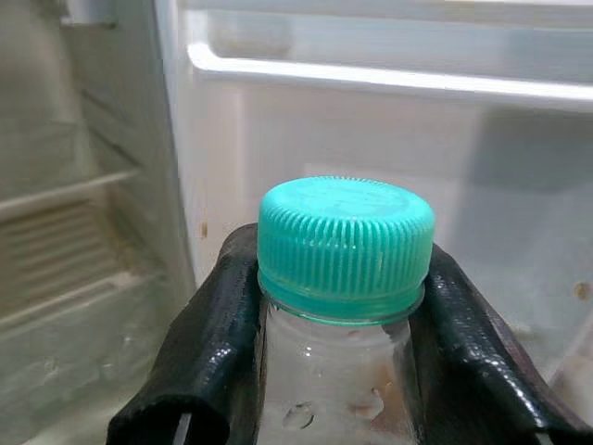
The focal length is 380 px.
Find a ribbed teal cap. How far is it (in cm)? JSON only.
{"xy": [345, 243], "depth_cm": 5.9}
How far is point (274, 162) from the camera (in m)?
0.363
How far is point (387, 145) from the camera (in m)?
0.322
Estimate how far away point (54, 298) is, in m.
0.514
